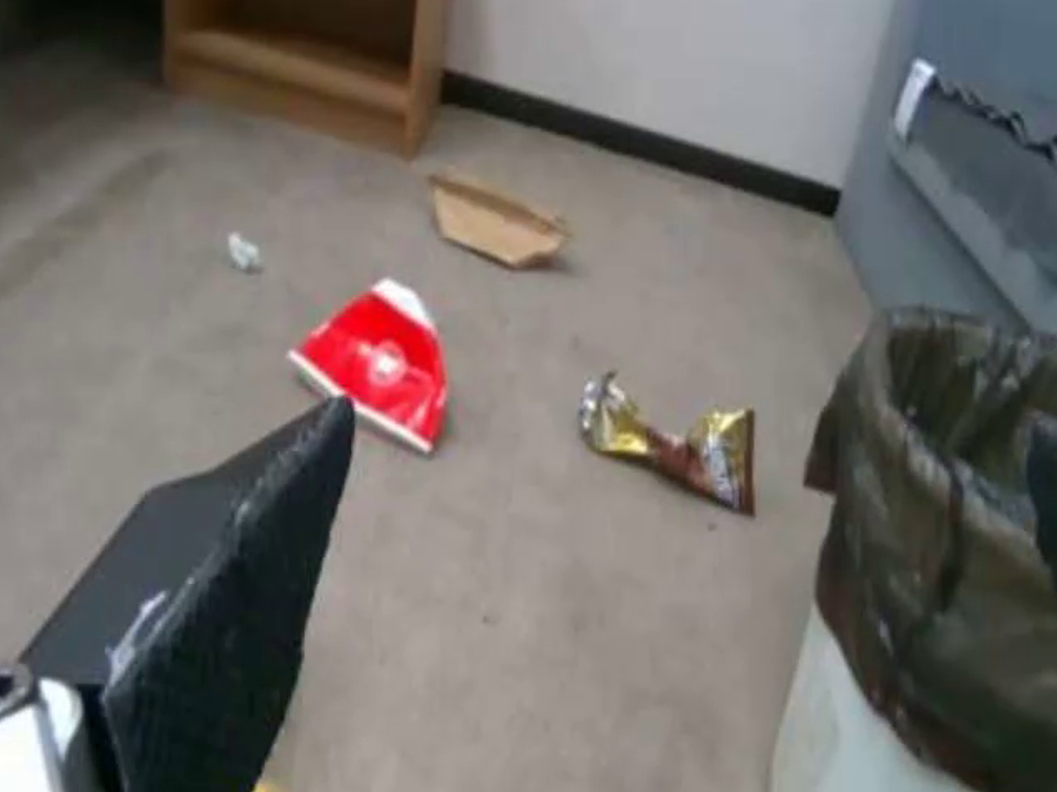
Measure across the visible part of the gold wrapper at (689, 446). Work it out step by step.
Real size: about 17.6 cm
Edge pixels: (580, 417), (751, 463)
Size in the image = sqrt((751 - 580)^2 + (463 - 417)^2) = 177 px
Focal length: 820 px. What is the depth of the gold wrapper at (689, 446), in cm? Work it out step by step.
Distance from the camera = focal length * real size / size in the image = 820 * 17.6 / 177 = 81.5 cm
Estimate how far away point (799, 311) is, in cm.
126.5
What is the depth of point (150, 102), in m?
1.194
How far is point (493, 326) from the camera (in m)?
0.977
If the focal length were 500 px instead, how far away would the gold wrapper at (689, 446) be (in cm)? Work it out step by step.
Distance from the camera = focal length * real size / size in the image = 500 * 17.6 / 177 = 49.7 cm
